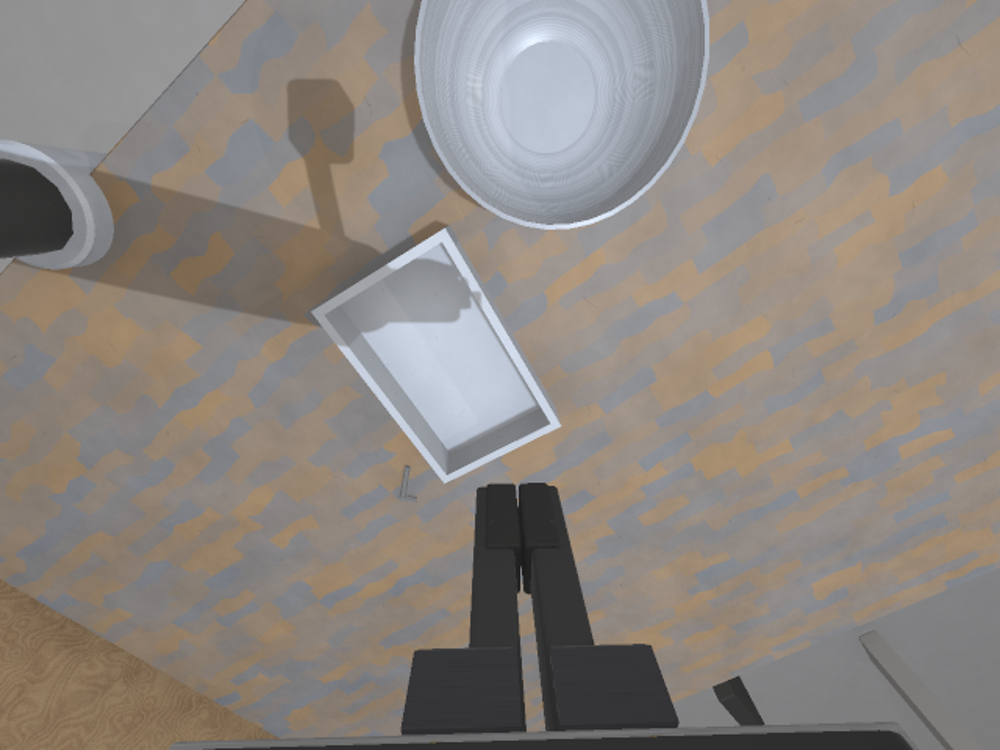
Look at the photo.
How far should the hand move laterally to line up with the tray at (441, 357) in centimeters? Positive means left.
5.4
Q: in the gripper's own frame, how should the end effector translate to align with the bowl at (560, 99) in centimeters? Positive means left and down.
(-4.4, -16.5)
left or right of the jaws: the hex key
left
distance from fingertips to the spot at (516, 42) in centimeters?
30.9
